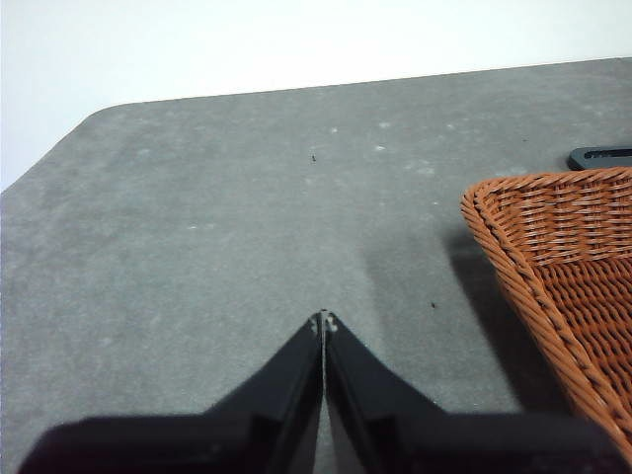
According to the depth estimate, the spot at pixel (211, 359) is 27 centimeters from the camera.
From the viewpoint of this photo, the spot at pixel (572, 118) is 54 centimeters away.
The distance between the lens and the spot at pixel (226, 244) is 38 centimeters.
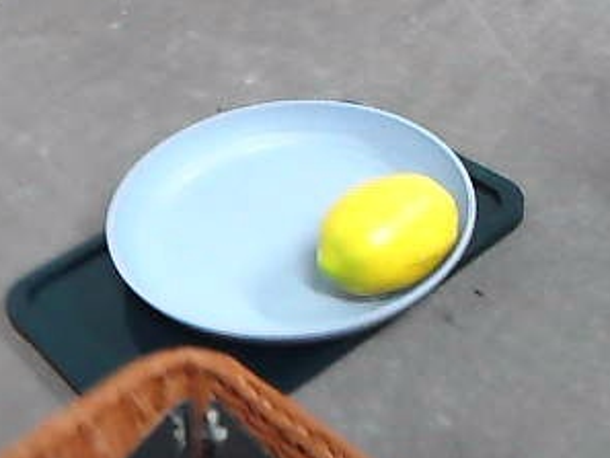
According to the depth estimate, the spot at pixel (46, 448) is 36 centimeters from the camera.
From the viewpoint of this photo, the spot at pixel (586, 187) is 57 centimeters away.
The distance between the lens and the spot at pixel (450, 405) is 45 centimeters.
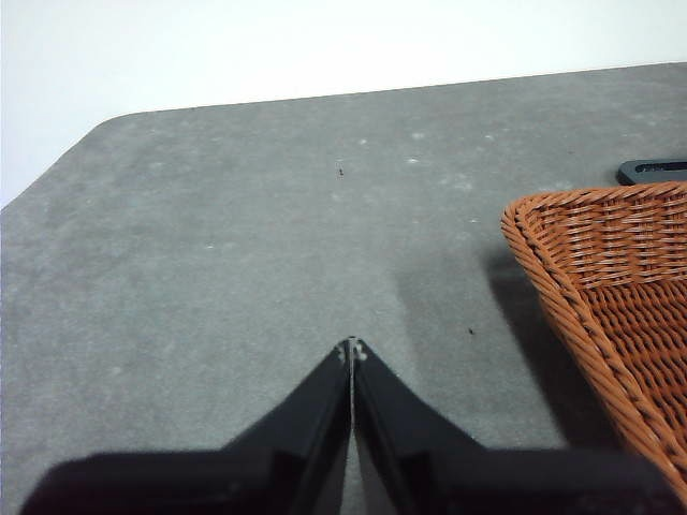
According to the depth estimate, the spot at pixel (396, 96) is 71 centimeters from the camera.
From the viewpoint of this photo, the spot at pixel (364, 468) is 11 centimeters away.
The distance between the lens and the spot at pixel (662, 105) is 59 centimeters.
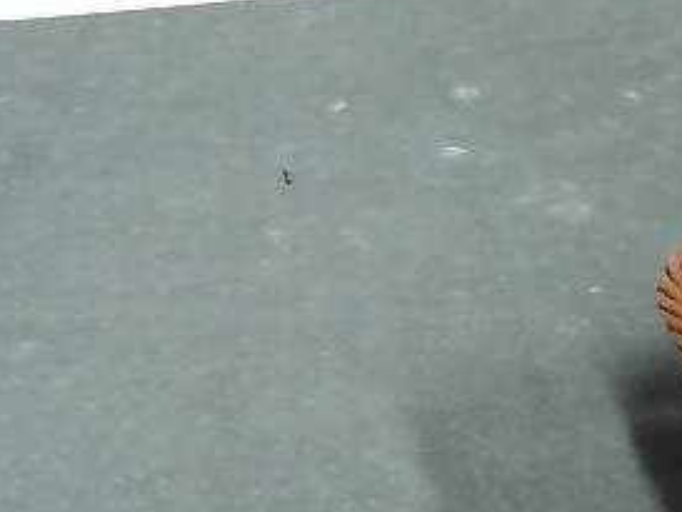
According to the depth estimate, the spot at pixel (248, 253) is 45 centimeters from the camera.
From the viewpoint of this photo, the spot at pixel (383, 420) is 35 centimeters away.
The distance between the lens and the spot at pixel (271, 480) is 33 centimeters.
